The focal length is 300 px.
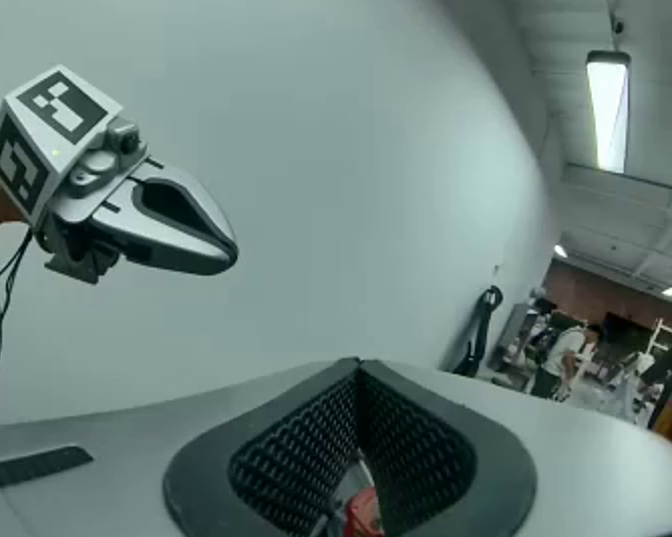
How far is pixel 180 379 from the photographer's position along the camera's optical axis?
93.0cm

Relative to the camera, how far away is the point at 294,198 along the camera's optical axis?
0.899 meters

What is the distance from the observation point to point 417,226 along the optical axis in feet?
4.327

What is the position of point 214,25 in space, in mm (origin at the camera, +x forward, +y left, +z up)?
(550, 299, 553)

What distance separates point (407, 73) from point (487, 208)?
105.2cm

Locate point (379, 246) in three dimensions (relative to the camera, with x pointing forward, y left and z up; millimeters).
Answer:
(1219, -174, 87)

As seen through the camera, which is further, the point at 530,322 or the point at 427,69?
the point at 530,322

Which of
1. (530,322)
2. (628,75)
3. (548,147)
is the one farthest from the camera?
(530,322)

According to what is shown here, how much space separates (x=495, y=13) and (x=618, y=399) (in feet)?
21.721

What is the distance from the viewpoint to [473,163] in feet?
4.603

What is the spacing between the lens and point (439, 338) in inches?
76.95

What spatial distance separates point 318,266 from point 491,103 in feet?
3.985

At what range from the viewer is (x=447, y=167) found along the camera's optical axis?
50.48 inches

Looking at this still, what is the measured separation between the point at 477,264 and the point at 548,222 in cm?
147.4

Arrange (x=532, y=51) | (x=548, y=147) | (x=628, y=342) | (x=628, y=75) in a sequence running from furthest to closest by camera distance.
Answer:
(x=628, y=342), (x=548, y=147), (x=532, y=51), (x=628, y=75)

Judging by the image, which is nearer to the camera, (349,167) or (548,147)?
(349,167)

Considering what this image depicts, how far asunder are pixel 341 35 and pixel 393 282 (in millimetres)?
1020

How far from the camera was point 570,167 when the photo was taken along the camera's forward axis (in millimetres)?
2459

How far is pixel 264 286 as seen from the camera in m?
0.976

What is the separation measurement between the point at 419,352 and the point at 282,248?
1277mm

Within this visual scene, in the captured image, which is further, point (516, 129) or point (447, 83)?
point (516, 129)

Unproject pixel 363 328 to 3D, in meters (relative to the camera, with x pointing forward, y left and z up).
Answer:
(1.392, -0.121, -0.276)

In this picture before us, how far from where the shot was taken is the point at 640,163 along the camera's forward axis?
5.758ft
